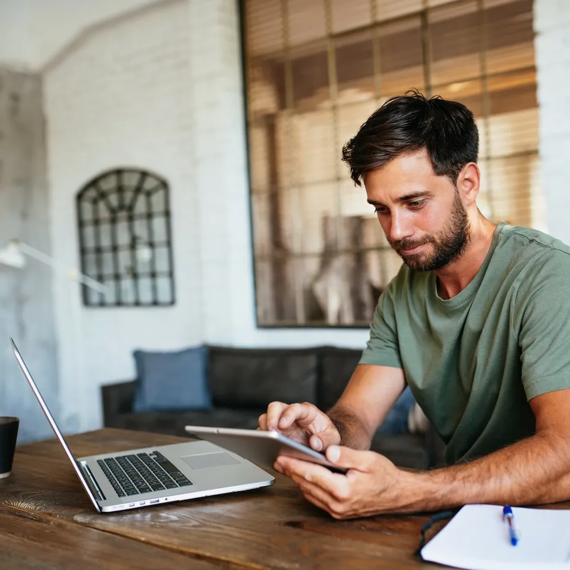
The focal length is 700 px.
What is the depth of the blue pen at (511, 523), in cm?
98.1
